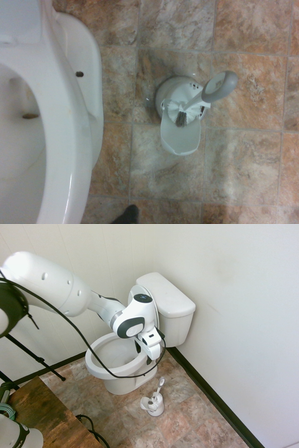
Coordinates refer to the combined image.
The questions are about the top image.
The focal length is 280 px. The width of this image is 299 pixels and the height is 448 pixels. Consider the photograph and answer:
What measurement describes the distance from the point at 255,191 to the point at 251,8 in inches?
18.55

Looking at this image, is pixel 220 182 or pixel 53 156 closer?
pixel 53 156

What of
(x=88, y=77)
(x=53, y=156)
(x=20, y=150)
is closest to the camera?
(x=53, y=156)

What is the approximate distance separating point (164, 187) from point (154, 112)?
0.653 feet

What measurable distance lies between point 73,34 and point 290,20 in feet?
1.819

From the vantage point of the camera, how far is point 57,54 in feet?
1.270

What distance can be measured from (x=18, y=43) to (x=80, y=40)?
40.2 cm

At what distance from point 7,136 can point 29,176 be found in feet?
0.353

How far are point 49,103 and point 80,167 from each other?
0.315 feet

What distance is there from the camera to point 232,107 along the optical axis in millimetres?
739

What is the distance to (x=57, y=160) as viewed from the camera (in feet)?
1.222

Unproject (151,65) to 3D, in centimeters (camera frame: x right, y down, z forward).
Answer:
(0.4, -11.6, 74.3)

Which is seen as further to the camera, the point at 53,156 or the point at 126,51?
the point at 126,51

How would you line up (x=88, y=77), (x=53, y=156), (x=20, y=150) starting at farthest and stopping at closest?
(x=88, y=77)
(x=20, y=150)
(x=53, y=156)

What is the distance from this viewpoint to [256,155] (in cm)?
74.0

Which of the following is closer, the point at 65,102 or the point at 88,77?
the point at 65,102

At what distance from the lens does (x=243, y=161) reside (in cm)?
74.0

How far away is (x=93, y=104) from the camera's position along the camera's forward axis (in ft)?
2.377

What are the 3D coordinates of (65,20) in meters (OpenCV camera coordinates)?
(-0.213, -0.225, 0.722)

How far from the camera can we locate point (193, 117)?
663 millimetres

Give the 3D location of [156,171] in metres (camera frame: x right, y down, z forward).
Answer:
(0.017, 0.165, 0.745)

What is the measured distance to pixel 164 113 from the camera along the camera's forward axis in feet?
2.138

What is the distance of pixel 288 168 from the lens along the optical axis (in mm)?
741
